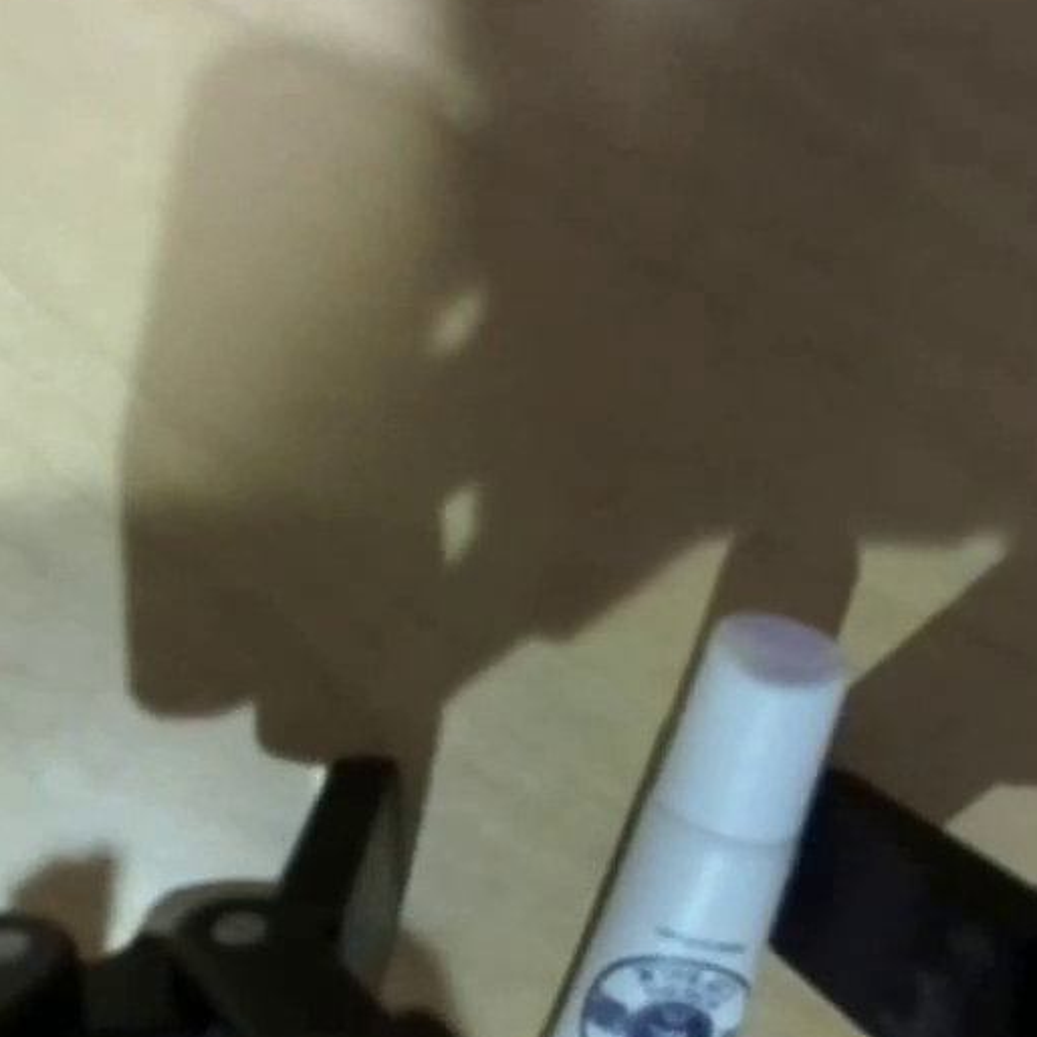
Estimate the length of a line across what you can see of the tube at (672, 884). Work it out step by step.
Actual size ≈ 1.7 cm
Opposite edges: (613, 868), (778, 913)
Size in the image = sqrt((778 - 613)^2 + (913 - 868)^2) = 171 px
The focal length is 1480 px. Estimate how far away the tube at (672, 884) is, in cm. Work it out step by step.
Distance from the camera = focal length * actual size / size in the image = 1480 * 1.7 / 171 = 14.7 cm
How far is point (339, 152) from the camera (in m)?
0.140
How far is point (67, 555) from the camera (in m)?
0.155
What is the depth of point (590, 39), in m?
0.136
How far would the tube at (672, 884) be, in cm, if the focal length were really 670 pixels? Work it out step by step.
Distance from the camera = focal length * actual size / size in the image = 670 * 1.7 / 171 = 6.7 cm
